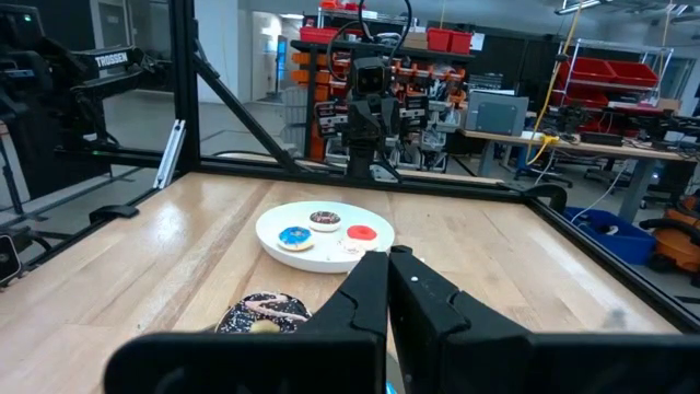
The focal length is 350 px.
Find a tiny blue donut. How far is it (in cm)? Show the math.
Pixel: (295, 235)
Endpoints: (279, 238), (310, 238)
Size in the image = 310 - 279 = 31 px
Actual size ≈ 3.9 cm
Depth = focal length · actual size / size in the image = 350 · 3.9 / 31 = 44.0 cm
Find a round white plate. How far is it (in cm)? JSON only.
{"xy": [324, 258], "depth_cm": 43.8}
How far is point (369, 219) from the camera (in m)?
0.542
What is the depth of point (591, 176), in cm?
370.4
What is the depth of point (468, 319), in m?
0.063
